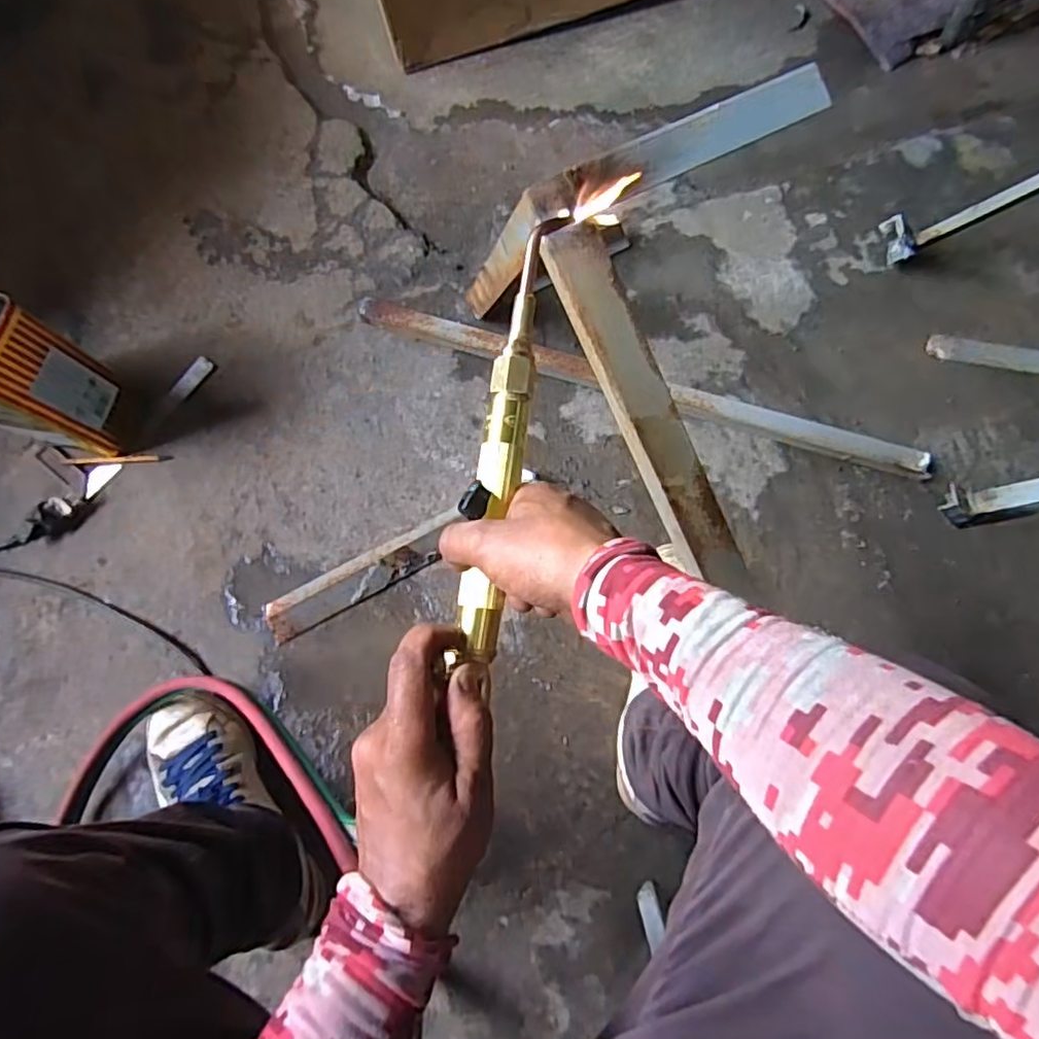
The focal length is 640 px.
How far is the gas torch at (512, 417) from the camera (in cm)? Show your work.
Endpoints: (538, 226), (462, 662)
Physical size ≈ 27.6 cm
Size in the image = √((538 − 462)² + (662 − 226)²) = 443 px
Depth = focal length × physical size ÷ size in the image = 640 × 27.6 ÷ 443 = 39.9 cm
